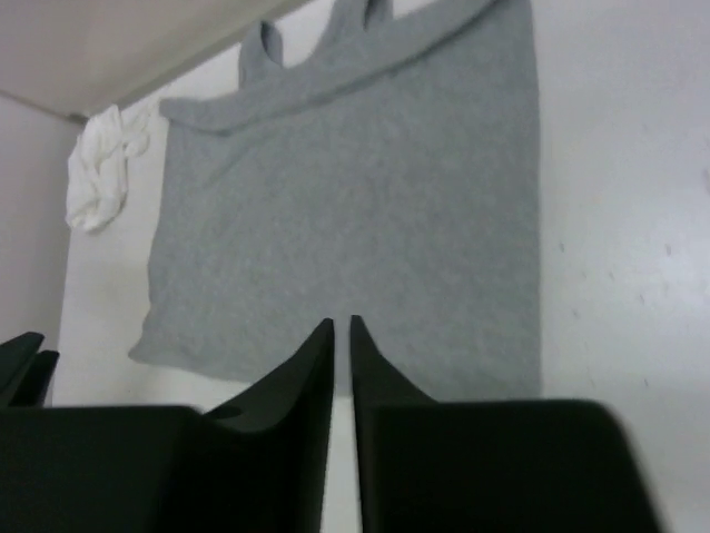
the spot at pixel (299, 341) distance to camera: 369 millimeters
the spot at pixel (315, 376) distance to camera: 95 millimeters
the spot at pixel (658, 234) distance to camera: 234 millimeters
the spot at pixel (181, 49) distance to camera: 550 millimeters
the spot at pixel (207, 102) distance to camera: 502 millimeters
the spot at pixel (31, 131) distance to camera: 706 millimeters
the spot at pixel (31, 131) to the spot at pixel (181, 49) straight line: 348 millimeters
the spot at pixel (657, 146) observed depth: 240 millimeters
